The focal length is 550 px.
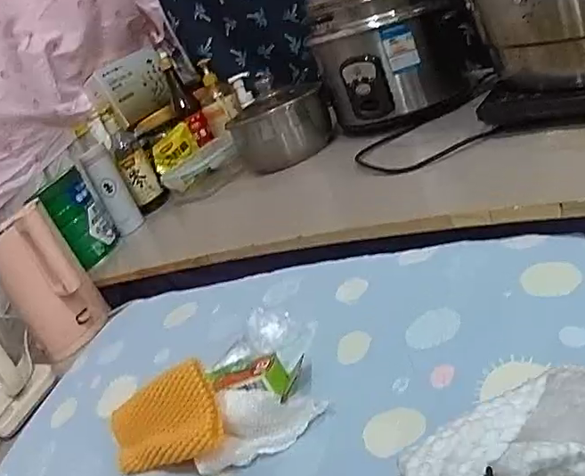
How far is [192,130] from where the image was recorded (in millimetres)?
1220

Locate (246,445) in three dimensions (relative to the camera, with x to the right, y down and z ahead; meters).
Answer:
(-0.040, 0.152, 0.397)

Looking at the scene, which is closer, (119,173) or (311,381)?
(311,381)

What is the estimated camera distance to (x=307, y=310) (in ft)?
1.783

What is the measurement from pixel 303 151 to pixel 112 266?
389 mm

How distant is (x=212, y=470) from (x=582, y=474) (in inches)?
13.33

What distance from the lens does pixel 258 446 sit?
1.300 feet

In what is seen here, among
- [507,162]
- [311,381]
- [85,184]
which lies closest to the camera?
[311,381]

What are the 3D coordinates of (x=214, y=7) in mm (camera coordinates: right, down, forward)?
(-218, -559, 1261)

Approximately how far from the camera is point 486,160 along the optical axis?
62.7 cm

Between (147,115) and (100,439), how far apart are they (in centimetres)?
90.4

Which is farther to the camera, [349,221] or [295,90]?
[295,90]

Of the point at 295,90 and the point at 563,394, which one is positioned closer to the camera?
the point at 563,394

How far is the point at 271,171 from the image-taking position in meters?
0.978

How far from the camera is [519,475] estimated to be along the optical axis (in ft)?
0.375

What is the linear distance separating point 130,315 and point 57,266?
15.6cm

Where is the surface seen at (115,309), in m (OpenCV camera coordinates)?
(-0.312, 0.109, 0.923)

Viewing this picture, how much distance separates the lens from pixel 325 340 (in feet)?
1.594

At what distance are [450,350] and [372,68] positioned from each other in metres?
0.554

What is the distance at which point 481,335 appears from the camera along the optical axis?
1.313 ft

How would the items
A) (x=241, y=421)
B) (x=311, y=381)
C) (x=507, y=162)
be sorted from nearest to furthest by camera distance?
(x=241, y=421), (x=311, y=381), (x=507, y=162)

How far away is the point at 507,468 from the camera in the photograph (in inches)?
4.43

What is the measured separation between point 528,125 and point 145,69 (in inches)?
37.50
